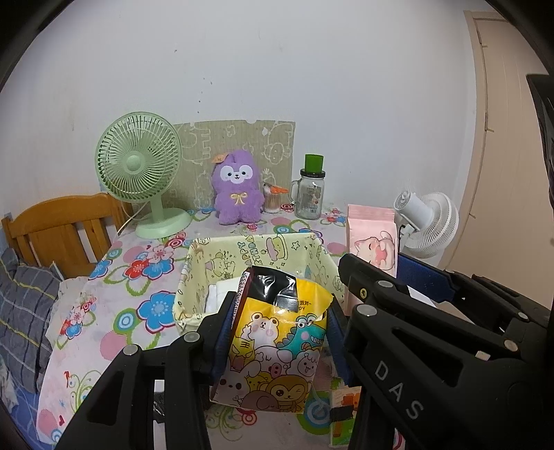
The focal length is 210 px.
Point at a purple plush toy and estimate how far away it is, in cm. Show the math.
Location: (235, 178)
Opposite edges: (214, 189), (258, 185)
Apparent size = sqrt((258 - 214)^2 + (189 - 185)^2) = 44 px
Actual size ≈ 12.6 cm
Distance = focal length * actual size / apparent size = 210 * 12.6 / 44 = 60.1 cm
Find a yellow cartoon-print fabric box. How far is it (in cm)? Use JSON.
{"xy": [214, 260], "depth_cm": 32.7}
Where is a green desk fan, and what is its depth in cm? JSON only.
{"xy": [137, 160], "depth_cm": 35.5}
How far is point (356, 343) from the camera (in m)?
0.06
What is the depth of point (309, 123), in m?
0.62
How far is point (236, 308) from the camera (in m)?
0.09
